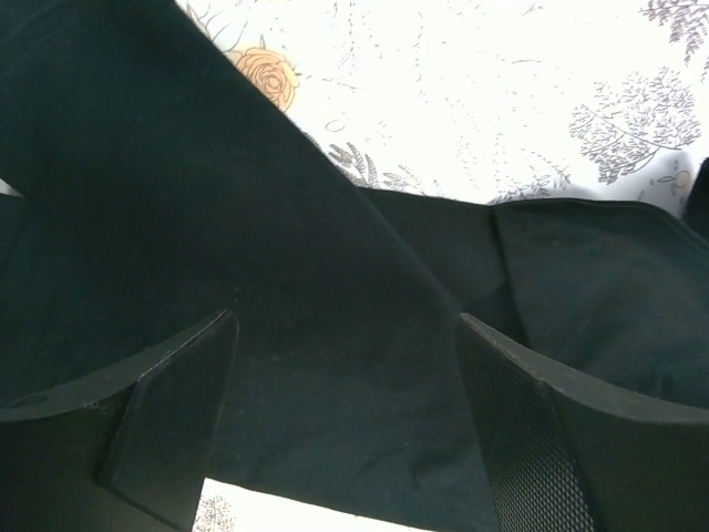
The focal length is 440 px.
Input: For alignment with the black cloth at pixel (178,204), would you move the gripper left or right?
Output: left
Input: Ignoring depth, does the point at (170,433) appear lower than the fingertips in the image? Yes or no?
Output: Yes
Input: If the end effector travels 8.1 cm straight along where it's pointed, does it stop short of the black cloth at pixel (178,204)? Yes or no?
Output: No
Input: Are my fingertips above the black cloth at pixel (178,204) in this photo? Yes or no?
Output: No
